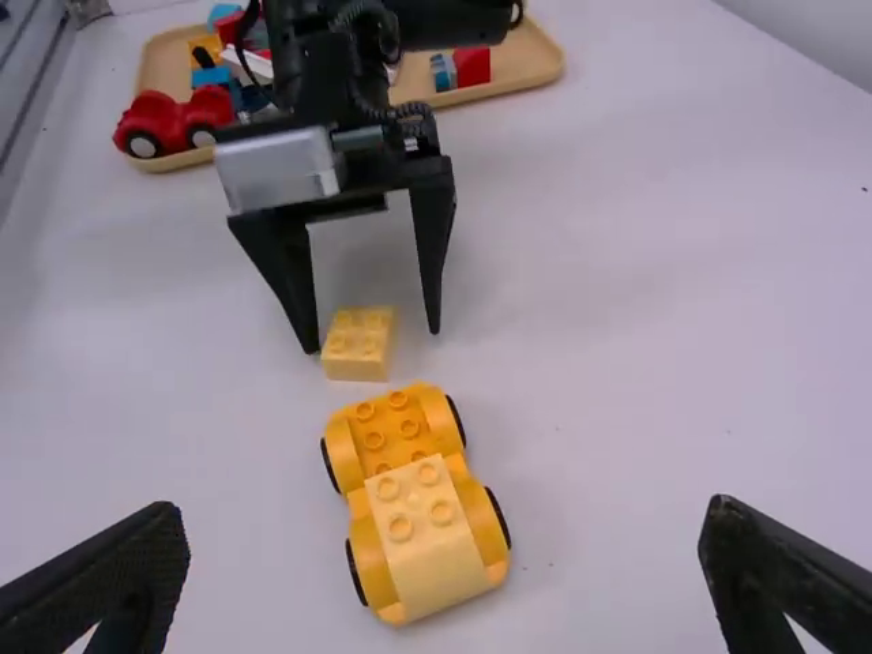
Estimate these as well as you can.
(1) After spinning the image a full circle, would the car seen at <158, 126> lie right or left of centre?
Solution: Left.
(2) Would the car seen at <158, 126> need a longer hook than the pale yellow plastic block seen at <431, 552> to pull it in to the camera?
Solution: Yes.
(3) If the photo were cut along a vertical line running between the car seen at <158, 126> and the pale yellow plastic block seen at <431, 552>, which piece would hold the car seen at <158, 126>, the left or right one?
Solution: Left.
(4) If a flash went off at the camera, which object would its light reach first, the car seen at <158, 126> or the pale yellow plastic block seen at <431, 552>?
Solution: The pale yellow plastic block.
